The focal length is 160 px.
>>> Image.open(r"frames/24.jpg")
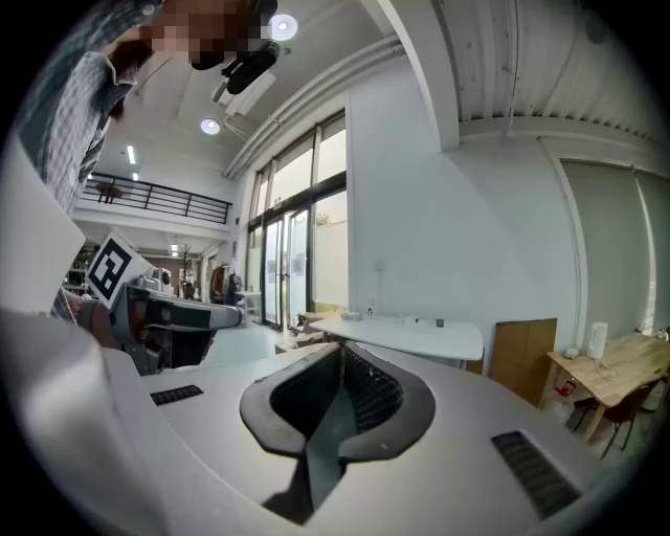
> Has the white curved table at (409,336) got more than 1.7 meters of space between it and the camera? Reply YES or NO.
NO
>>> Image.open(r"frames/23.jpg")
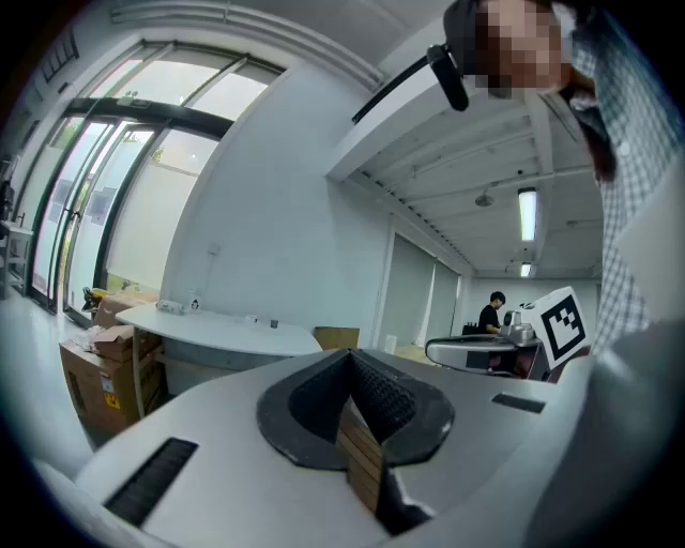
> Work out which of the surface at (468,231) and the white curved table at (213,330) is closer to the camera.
white curved table at (213,330)
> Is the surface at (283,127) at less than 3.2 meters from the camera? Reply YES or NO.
YES
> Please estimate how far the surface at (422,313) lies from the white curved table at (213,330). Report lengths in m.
3.44
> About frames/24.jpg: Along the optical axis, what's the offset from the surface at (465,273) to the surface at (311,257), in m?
1.44
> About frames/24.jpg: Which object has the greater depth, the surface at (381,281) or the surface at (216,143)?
surface at (216,143)
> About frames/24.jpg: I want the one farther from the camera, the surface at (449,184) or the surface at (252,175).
surface at (252,175)
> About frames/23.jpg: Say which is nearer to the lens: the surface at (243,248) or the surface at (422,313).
surface at (243,248)
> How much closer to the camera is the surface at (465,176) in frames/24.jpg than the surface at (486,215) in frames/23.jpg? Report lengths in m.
0.89
